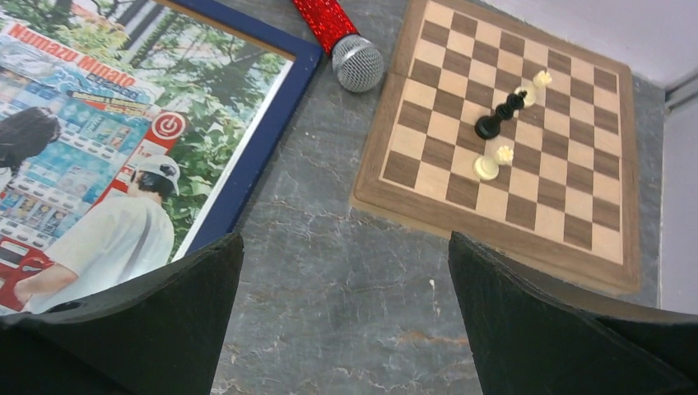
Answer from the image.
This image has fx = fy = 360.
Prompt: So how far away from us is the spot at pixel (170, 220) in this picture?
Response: 0.288 m

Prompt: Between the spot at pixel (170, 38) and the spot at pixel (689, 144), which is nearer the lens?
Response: the spot at pixel (170, 38)

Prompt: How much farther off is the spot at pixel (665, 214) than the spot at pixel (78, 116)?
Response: 0.107 m

